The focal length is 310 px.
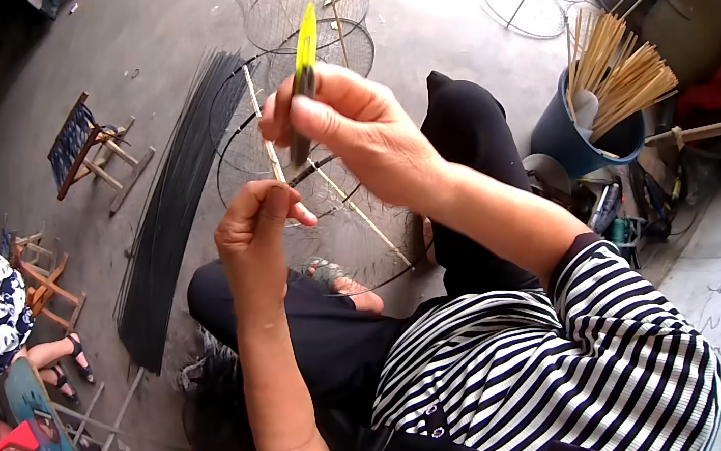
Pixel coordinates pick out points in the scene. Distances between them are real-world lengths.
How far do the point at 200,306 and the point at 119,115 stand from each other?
3.767ft

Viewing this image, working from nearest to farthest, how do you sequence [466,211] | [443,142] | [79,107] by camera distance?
[466,211] → [443,142] → [79,107]

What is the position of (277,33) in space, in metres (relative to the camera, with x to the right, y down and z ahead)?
(-0.263, -0.616, 0.850)

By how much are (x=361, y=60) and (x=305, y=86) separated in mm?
801

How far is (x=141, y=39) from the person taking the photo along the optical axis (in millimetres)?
1038

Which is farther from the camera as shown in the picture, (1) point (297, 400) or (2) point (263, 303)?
(1) point (297, 400)

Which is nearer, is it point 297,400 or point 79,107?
point 297,400

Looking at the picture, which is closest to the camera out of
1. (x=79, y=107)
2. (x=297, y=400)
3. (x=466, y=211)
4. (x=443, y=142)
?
(x=466, y=211)

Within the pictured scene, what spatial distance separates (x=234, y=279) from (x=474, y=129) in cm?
32.3

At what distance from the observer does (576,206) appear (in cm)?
58.6

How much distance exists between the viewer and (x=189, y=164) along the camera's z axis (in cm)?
86.4

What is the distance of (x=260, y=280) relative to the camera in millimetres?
239

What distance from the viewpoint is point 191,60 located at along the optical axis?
95.4cm

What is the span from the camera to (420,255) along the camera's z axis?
0.758 meters

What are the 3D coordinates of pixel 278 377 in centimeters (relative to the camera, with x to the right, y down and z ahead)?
(-7.7, 15.2, 27.8)

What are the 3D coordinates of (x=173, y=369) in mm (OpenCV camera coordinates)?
(-584, 482, 802)

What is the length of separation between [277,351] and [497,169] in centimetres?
32.3

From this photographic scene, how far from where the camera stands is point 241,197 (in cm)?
23.6

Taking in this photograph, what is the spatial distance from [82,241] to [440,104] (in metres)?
1.407

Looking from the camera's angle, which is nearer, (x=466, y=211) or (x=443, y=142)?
(x=466, y=211)

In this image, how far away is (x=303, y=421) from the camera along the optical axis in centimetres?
30.4

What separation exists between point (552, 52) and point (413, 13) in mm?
488

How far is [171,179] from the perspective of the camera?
873mm
